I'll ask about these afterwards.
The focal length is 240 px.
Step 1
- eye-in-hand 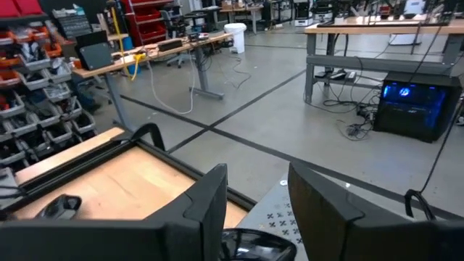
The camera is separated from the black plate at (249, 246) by 0.7 ft.
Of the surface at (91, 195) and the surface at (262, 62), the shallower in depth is the surface at (91, 195).
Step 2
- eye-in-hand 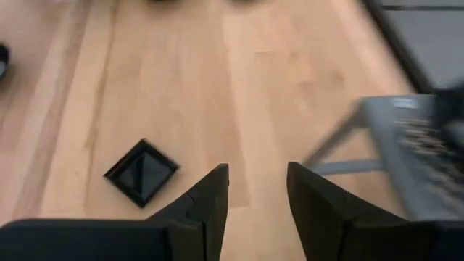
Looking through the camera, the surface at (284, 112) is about 1.1 ft away.
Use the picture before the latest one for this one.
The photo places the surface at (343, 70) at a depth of 8.9 ft.
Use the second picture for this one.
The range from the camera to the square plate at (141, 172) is 0.9 ft.
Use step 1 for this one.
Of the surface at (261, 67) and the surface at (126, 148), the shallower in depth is the surface at (126, 148).
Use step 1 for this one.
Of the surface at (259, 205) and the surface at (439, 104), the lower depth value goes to the surface at (259, 205).
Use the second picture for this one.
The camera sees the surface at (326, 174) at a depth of 1.0 ft.
